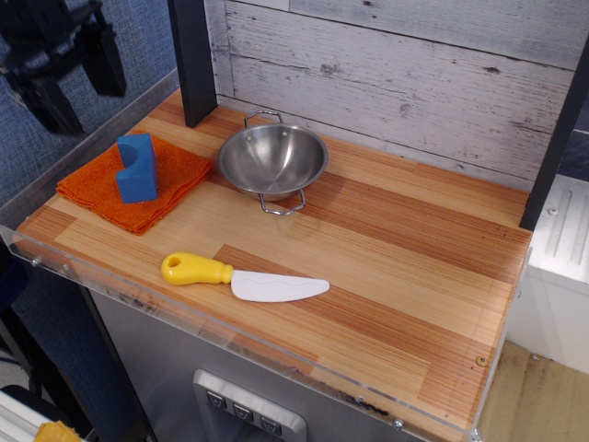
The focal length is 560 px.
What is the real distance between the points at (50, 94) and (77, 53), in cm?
4.5
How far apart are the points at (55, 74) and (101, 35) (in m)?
0.047
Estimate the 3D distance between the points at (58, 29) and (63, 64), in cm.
2.5
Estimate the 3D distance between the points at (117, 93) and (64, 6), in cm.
7.8
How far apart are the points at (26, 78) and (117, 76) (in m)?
0.076
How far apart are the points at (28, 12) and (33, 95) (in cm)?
5.3
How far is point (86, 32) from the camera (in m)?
0.417
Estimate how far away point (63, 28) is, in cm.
38.3
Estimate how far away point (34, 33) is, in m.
0.375
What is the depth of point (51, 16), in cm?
37.3
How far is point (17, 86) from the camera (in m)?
0.368
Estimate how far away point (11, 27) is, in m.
0.380
